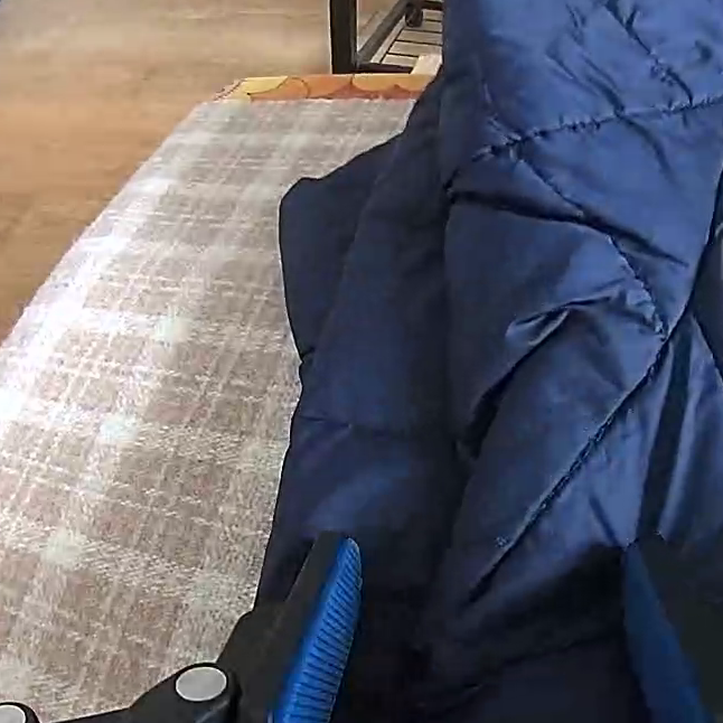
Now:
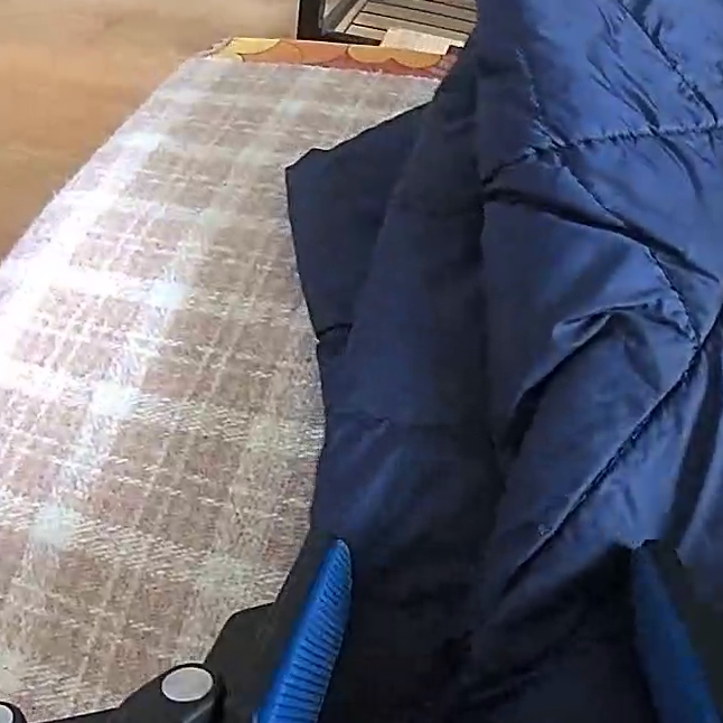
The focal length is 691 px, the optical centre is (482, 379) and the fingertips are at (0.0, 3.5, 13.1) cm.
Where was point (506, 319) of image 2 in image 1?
[465, 321]
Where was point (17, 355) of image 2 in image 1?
[35, 393]
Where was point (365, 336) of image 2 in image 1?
[332, 346]
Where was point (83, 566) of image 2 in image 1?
[86, 584]
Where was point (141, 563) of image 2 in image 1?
[137, 580]
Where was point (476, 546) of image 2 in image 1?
[429, 555]
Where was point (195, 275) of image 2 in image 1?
[196, 309]
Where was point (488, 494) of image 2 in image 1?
[449, 497]
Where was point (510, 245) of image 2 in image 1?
[470, 247]
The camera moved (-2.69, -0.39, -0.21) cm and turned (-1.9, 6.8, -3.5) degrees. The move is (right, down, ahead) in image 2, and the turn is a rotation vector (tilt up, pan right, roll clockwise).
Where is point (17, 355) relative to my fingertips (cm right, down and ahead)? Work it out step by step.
In image 1: (35, 393)
Lens distortion: noticeable, but triangulation still works here
Without the rotation = (35, 393) rotated by (1.9, -6.8, 3.5) degrees = (-91, 338)
Parallax in x = -91 − 17 = -108 px
Pixels from centre = -91 − 482 = -573 px
Depth = (focal length × move right − pixels from centre × move ahead) / parallax = (691 × (-2.69) − (-573) × (-0.21)) / (-108) = (-1858.79 − 120.33) / (-108) = -1979.12 / (-108) = 18.3 cm
Right of the camera ≈ -14.8 cm
Down from the camera ≈ -0.7 cm
From the fingertips = (right, down, depth) − fingertips = (-14.8, -0.7, 18.3) − (0.0, 3.5, 13.1) = (-14.8, -4.2, 5.2) cm
Is that point where the fingertips would close? no
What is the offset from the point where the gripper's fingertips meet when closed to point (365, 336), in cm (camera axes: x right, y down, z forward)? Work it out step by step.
In image 1: (332, 346)
Lens distortion: small
Without the rotation = (332, 346) rotated by (1.9, -6.8, 3.5) degrees = (246, 309)
Parallax in x = 246 − 365 = -119 px
Pixels from centre = 246 − 482 = -236 px
Depth = (focal length × move right − pixels from centre × move ahead) / parallax = (691 × (-2.69) − (-236) × (-0.21)) / (-119) = (-1858.79 − 49.56) / (-119) = -1908.35 / (-119) = 16.0 cm
Right of the camera = (x − centre x) × depth / focal length = (365 − 482) × 16.0 / 691 = -2.7 cm
Down from the camera = (y − centre y) × depth / focal length = (336 − 379) × 16.0 / 691 = -1.0 cm
From the fingertips = (right, down, depth) − fingertips = (-2.7, -1.0, 16.0) − (0.0, 3.5, 13.1) = (-2.7, -4.5, 2.9) cm
Is that point where the fingertips would close? no
